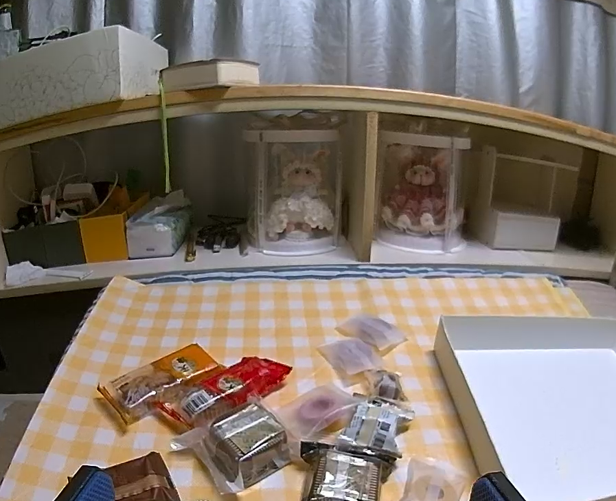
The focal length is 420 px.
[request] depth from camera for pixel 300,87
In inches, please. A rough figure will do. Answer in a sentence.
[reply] Pixel 300,87 sits 24 in from the camera.
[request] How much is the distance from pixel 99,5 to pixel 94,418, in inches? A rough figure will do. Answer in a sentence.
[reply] The distance from pixel 99,5 to pixel 94,418 is 33 in.
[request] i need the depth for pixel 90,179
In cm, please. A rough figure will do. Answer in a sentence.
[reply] The z-distance from the camera to pixel 90,179 is 86 cm.
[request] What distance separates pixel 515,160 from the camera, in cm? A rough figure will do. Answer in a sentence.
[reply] The distance from the camera to pixel 515,160 is 81 cm.
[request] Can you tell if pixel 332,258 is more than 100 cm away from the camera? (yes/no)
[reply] No
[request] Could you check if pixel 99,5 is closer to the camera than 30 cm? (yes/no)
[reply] No
